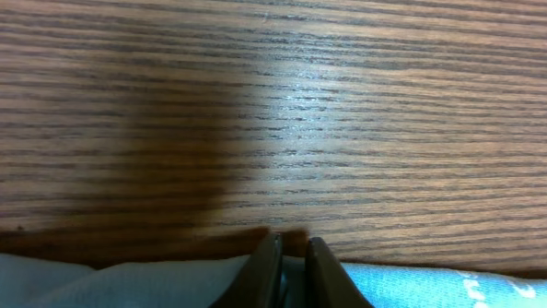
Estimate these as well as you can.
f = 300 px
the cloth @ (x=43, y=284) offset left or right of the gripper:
2.7 in left
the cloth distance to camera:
3.2 in
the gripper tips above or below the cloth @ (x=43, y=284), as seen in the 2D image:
above
